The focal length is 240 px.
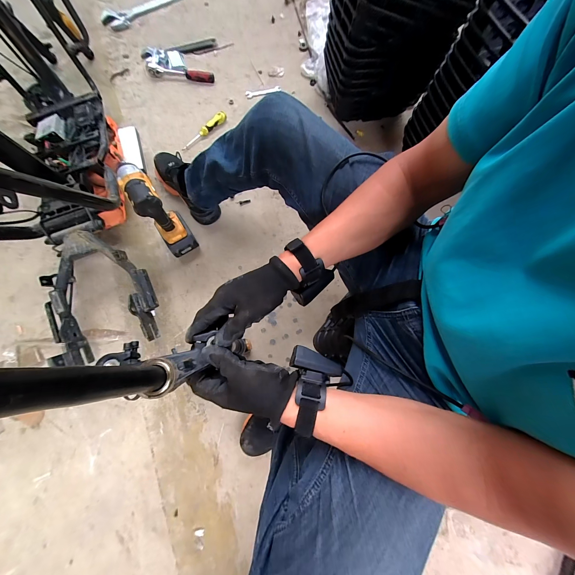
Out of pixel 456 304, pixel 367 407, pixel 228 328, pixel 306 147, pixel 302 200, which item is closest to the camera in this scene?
pixel 456 304

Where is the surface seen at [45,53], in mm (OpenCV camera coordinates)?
(-907, -880, 910)

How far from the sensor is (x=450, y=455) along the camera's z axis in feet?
0.75

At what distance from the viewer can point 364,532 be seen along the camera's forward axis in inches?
9.10

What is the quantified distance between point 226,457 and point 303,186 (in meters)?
0.66

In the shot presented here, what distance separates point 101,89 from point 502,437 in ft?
4.81

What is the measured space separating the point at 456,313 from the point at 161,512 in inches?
30.54

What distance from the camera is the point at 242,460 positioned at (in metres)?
0.61

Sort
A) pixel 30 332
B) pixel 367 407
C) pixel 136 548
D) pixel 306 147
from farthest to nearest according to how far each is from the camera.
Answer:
pixel 30 332, pixel 136 548, pixel 306 147, pixel 367 407

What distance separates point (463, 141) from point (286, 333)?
0.57 metres

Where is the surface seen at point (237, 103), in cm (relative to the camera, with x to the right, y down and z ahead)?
(-19.1, -69.7, 92.0)

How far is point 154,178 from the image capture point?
32.52 inches

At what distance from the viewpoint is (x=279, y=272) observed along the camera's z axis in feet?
1.03

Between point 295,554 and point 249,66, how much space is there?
1.36m

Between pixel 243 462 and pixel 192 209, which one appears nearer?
pixel 243 462

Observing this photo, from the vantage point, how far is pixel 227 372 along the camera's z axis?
30.1 cm

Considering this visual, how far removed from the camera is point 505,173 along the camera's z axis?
0.607 feet

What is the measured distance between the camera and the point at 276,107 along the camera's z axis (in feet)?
1.30

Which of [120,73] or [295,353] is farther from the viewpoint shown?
[120,73]

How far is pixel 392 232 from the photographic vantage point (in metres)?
0.35

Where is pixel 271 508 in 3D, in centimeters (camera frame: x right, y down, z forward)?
(-1.9, 27.5, 30.2)

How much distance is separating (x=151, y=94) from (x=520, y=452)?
1331 mm
